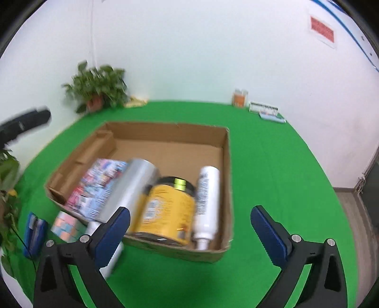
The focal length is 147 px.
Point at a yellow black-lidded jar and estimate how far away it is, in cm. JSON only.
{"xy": [165, 210], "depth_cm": 21.4}
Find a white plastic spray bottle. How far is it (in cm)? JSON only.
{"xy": [207, 201], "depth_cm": 27.3}
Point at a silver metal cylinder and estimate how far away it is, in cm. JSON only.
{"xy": [129, 189], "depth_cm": 27.9}
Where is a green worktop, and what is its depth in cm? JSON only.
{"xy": [272, 171], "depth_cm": 44.1}
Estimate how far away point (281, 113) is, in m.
0.83
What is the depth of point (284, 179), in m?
0.41
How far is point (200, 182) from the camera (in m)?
0.32
